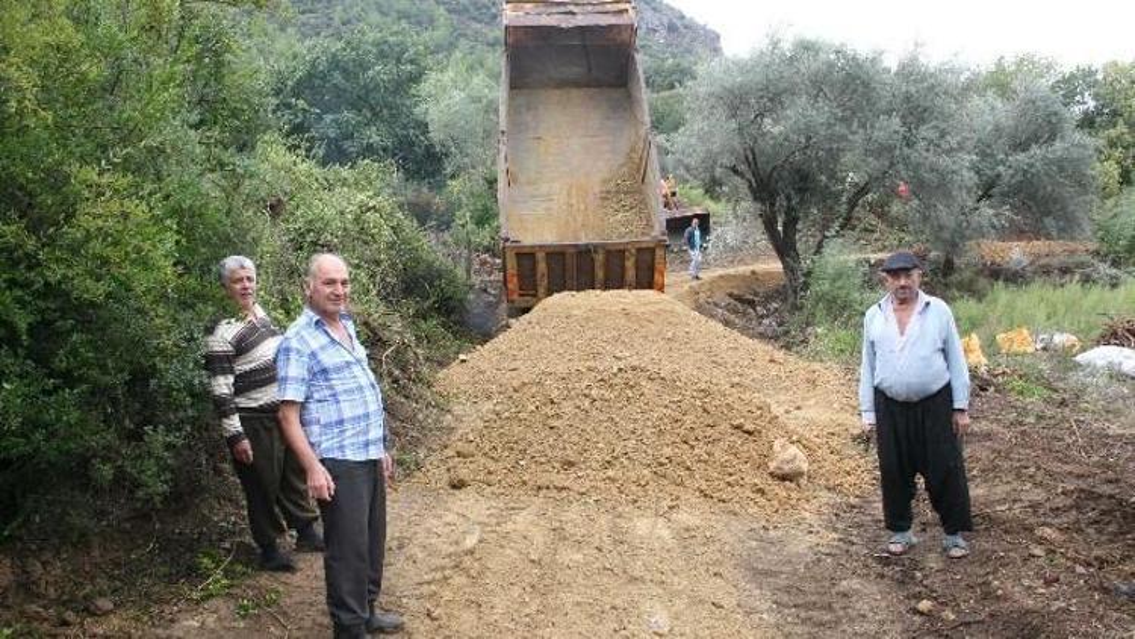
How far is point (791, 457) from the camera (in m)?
6.344
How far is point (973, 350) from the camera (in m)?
10.062
